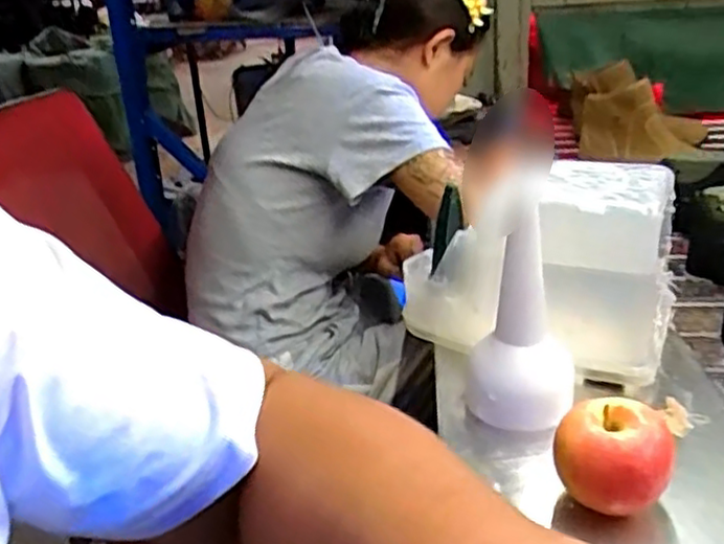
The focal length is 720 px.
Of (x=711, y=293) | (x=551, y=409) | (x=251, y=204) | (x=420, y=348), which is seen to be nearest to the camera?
(x=551, y=409)

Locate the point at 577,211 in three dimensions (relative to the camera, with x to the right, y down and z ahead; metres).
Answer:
(0.178, -0.050, 0.599)

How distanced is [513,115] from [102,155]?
70.7 centimetres

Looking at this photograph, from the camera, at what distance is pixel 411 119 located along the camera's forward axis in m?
0.88

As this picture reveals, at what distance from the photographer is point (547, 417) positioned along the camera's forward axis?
1.911 ft

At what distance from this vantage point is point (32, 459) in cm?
26.1

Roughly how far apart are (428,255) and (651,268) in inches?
9.88

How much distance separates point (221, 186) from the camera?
3.144 feet

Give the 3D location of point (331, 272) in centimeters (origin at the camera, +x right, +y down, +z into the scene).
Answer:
(-4.4, 0.1, 103.8)

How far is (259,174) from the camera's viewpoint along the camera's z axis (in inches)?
37.81

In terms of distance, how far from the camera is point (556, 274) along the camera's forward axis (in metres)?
0.64

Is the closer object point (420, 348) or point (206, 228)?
point (420, 348)

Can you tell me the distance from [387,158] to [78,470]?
2.236 feet

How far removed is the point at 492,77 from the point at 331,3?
0.41 meters

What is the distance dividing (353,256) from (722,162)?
525 mm

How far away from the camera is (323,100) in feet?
3.06

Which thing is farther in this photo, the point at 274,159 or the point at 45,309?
the point at 274,159

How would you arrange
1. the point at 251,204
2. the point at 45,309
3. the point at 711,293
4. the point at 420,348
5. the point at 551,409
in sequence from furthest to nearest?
1. the point at 251,204
2. the point at 711,293
3. the point at 420,348
4. the point at 551,409
5. the point at 45,309

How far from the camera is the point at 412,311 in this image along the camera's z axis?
74.5cm

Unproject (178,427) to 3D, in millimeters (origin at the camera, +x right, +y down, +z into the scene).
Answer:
(-75, 63, 295)

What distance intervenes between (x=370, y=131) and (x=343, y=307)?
0.29m

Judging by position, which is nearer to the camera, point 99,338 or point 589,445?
point 99,338

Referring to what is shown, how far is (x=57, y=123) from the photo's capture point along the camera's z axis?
1.21 m
